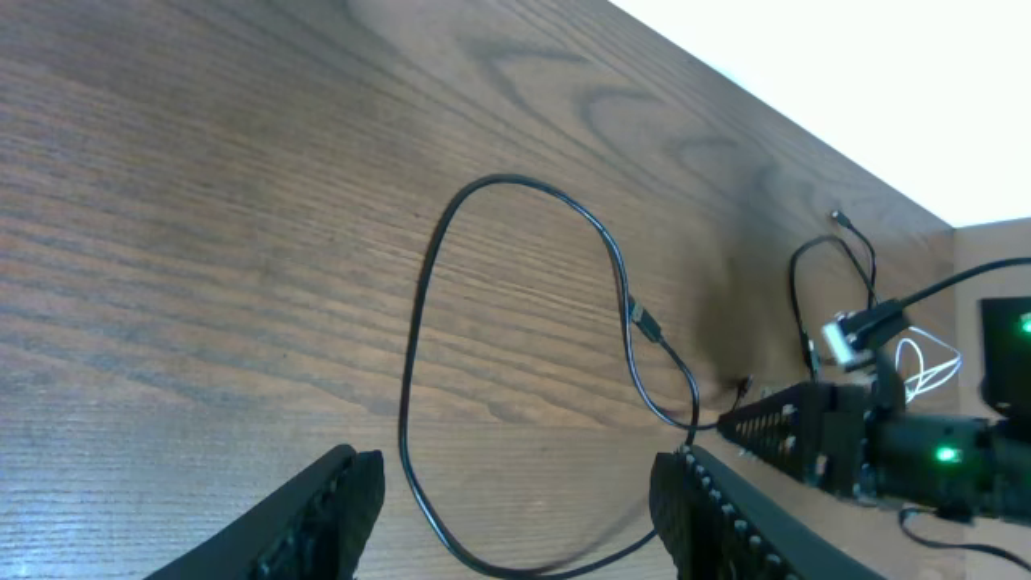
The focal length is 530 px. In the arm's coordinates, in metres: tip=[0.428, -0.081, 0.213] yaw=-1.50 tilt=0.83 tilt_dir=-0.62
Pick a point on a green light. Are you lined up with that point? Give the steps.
Green light: pixel (946, 453)
Going straight down, the gripper lands at: (276, 402)
Error right in the image ≈ 0.317 m
Error up in the image ≈ -0.027 m
Image right, in the arm's axes = (cos(yaw), sin(yaw)) = (cos(-1.50), sin(-1.50)) = (0.071, -0.997)
Image up, in the arm's axes = (-sin(yaw), cos(yaw)) = (0.997, 0.071)
Move = error right * image right + error up * image up = 0.317 * (0.071, -0.997) + (-0.027) * (0.997, 0.071) = (-0.004, -0.318) m
Target = tip + move = (0.428, -0.081) + (-0.004, -0.318) = (0.424, -0.399) m
Length of the move = sqrt((-0.004)^2 + (-0.318)^2) = 0.318 m
Lined up (within 0.02 m)? 0.318 >= 0.02, so no
